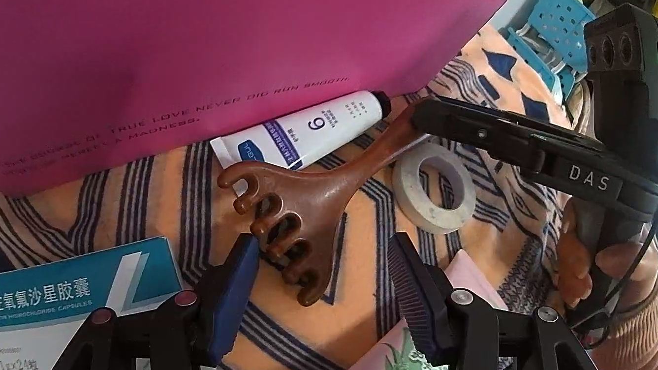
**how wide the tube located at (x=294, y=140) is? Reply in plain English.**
The span of the tube located at (x=294, y=140) from edge to edge is 28 mm.

